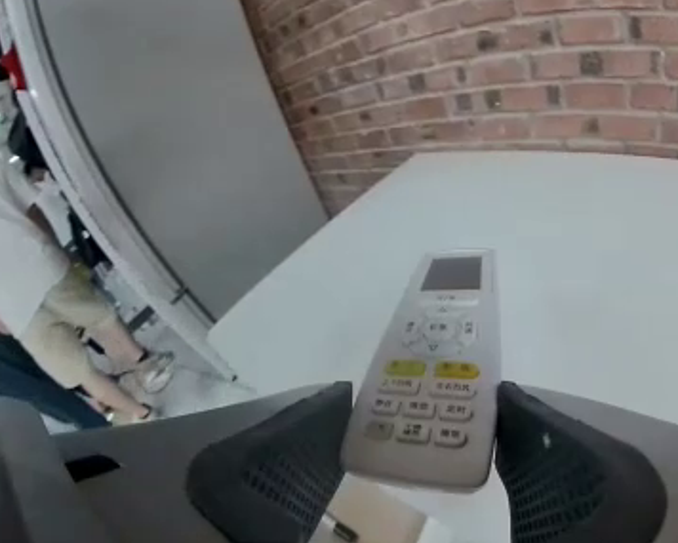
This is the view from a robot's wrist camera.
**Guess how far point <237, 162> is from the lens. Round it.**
0.74 m

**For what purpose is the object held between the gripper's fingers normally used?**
Controlling an appliance remotely

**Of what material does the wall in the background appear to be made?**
Reddish brick

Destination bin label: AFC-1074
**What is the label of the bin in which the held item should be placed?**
The item should be placed in the bin labelled AFC-1074.

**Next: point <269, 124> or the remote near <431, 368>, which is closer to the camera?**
the remote near <431, 368>

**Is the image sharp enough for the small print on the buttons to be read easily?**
No, the image is somewhat soft, and the small print on the buttons is difficult to read.

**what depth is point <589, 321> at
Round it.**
0.19 m

